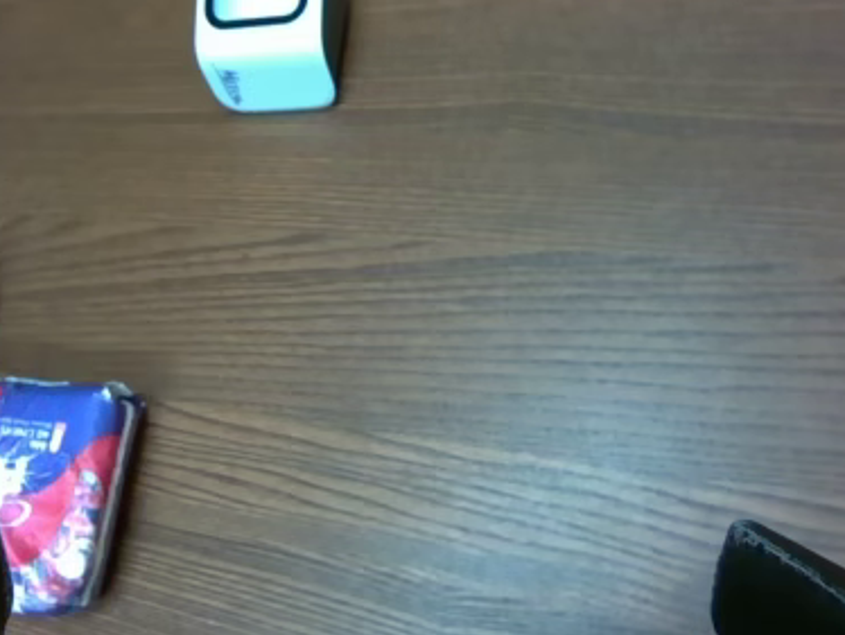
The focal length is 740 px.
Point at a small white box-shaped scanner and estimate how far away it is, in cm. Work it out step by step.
Location: (269, 23)
Endpoints: (197, 1), (346, 1)
Apparent size = 346 - 197 = 149 px
Real size ≈ 10.0 cm
Distance from the camera = focal length × real size / apparent size = 740 × 10.0 / 149 = 49.7 cm
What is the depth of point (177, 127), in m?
0.540
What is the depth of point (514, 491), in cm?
38.5
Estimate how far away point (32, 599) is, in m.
0.378
